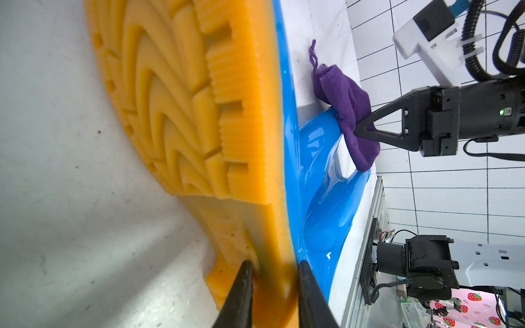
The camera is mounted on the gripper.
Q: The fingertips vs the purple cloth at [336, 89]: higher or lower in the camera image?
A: lower
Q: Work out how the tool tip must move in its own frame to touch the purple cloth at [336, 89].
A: right 8.5 centimeters / up 6.2 centimeters / forward 17.7 centimeters
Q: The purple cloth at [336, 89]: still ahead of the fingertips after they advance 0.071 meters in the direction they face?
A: yep
